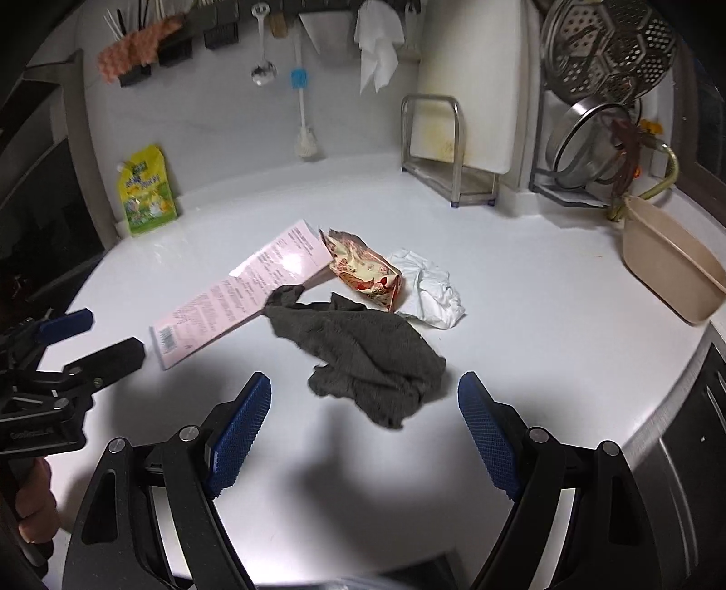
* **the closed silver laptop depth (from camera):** Can't see any closed silver laptop.
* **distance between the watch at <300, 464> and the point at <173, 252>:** No watch visible.
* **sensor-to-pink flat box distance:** 0.233 m.
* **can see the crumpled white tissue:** Yes.
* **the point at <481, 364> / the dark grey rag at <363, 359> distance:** 0.091 m.
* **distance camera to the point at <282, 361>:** 0.196 m.
